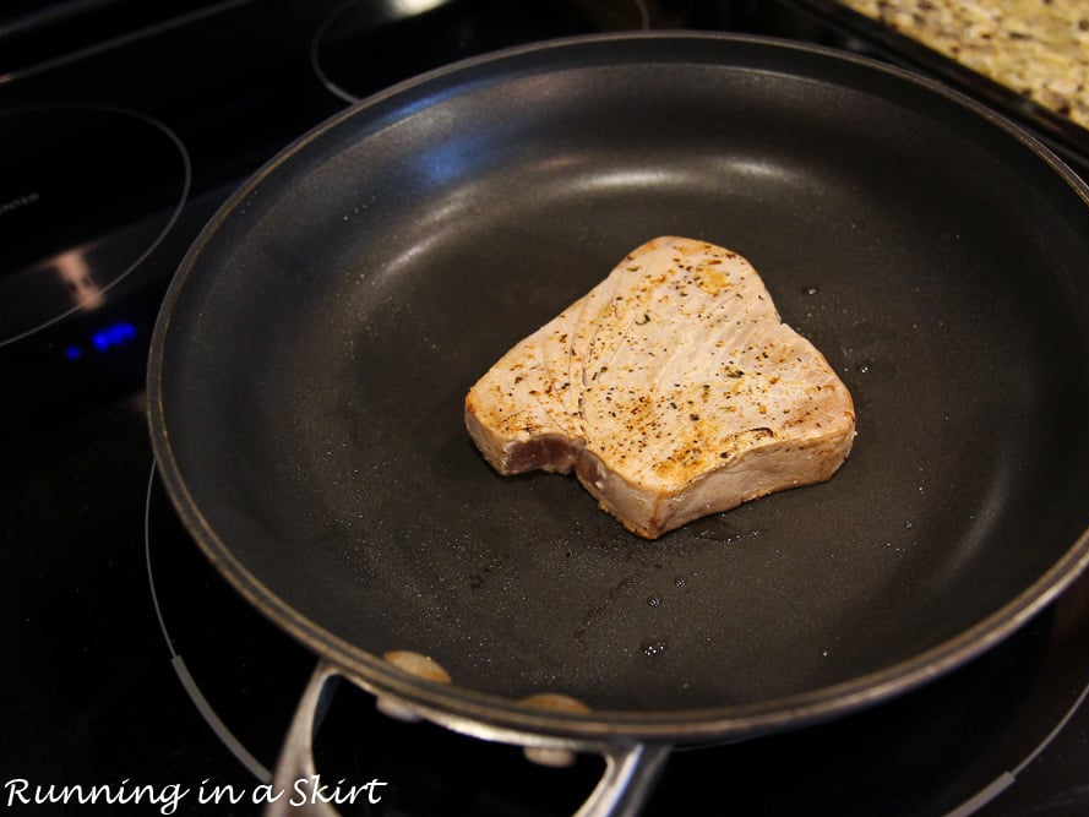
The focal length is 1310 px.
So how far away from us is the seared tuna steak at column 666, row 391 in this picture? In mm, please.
approximately 450 mm
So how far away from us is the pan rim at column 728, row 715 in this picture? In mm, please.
approximately 331 mm
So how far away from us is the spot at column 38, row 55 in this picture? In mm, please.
approximately 607 mm
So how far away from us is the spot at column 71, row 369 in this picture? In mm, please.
approximately 495 mm
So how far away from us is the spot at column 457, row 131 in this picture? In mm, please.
approximately 532 mm
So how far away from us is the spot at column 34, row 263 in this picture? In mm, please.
approximately 532 mm
